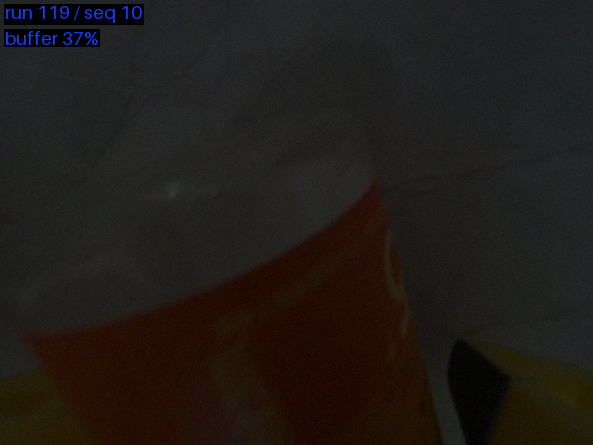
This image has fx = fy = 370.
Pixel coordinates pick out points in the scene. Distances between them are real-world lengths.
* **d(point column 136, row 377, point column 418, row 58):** 8.6 centimetres
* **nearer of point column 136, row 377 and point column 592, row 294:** point column 136, row 377
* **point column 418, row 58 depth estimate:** 7.9 centimetres
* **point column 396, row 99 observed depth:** 8.2 centimetres
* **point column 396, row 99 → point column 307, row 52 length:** 2.3 centimetres
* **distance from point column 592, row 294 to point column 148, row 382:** 10.8 centimetres
